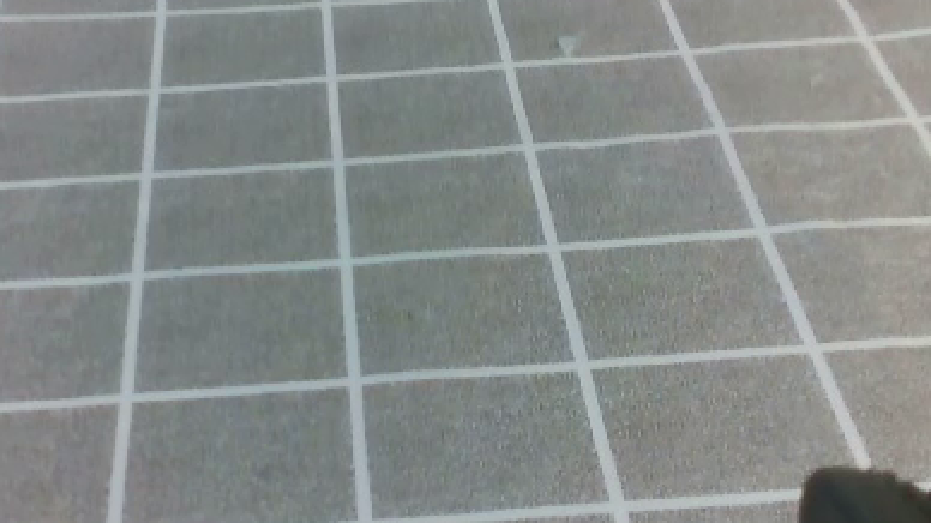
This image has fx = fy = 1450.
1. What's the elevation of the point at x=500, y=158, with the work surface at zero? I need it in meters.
0.000 m
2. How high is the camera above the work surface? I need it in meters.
0.215 m
